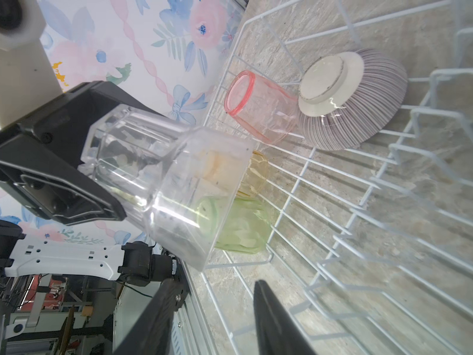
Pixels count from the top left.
If you had to move the dish rack located at [385, 263] by hand to line it up with the gripper, which sideways direction in the image would you move it?
Answer: Left.
Which side is the pink translucent tumbler on compared to the dish rack located at [385, 263] in the image, right or left?
Answer: Left.
In the image, should the dish rack located at [385, 263] move up or down to reach the pink translucent tumbler?
Answer: Up.
Moving the gripper 100 millimetres ahead, are its fingertips left short of the pink translucent tumbler? True or false?
Answer: True.
